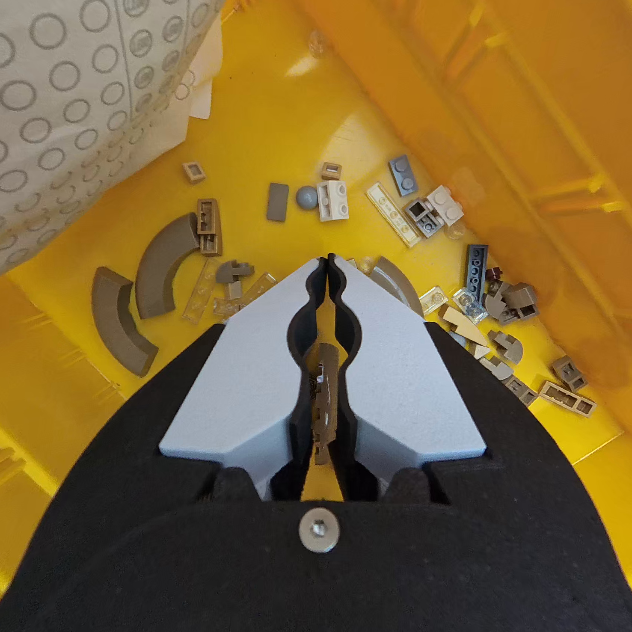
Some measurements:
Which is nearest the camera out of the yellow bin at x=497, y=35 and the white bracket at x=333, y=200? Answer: yellow bin
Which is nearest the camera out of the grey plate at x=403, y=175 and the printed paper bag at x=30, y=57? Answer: printed paper bag
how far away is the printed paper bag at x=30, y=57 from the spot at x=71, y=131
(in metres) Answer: 0.019
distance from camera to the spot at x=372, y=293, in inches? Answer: 4.2
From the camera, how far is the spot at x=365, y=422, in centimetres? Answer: 7.1
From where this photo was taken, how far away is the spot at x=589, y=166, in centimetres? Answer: 7.5
